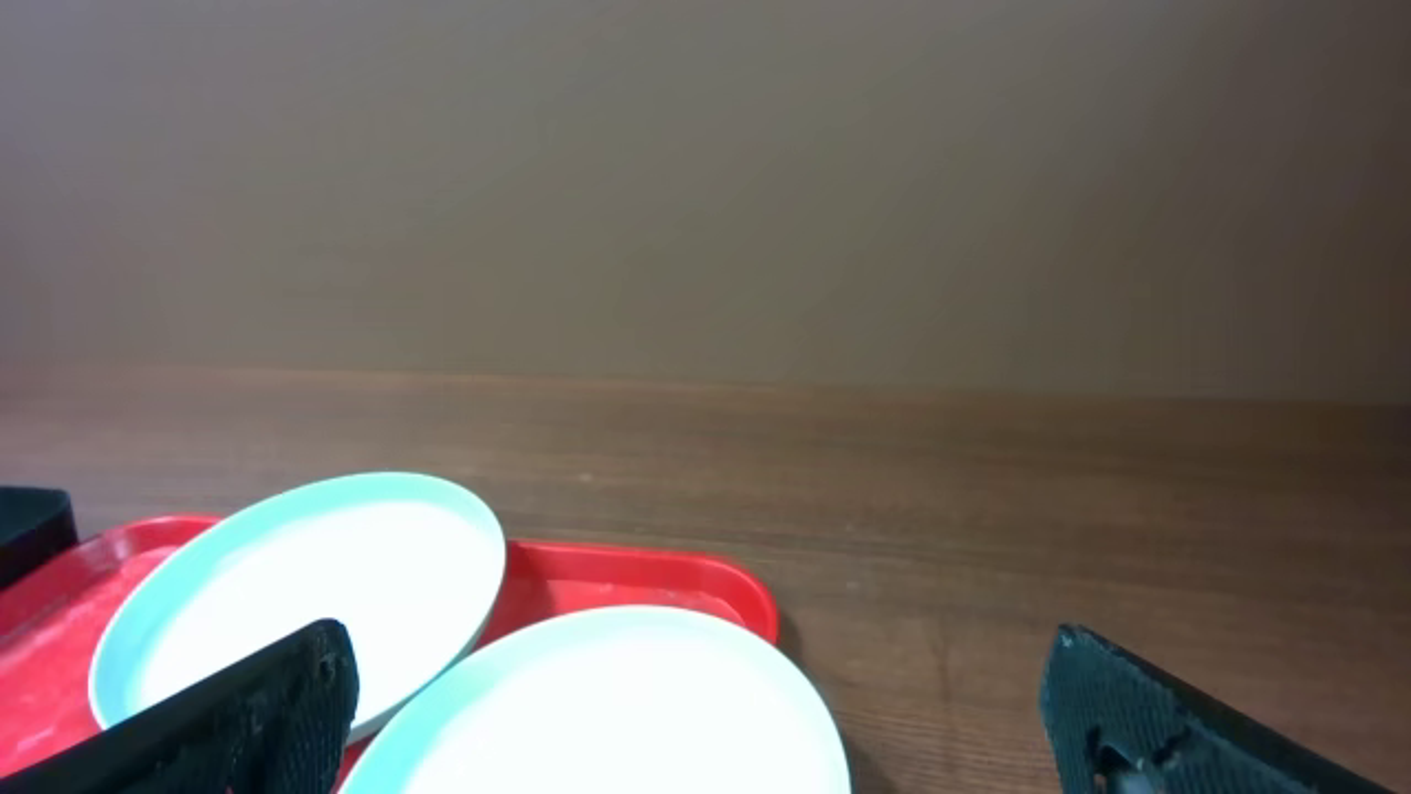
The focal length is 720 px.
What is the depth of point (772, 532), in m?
0.43
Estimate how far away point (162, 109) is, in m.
0.60
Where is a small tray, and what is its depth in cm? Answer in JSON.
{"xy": [565, 576], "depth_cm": 39.2}
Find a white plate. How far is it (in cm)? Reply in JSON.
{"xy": [369, 550], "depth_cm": 40.6}
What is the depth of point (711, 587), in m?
0.38
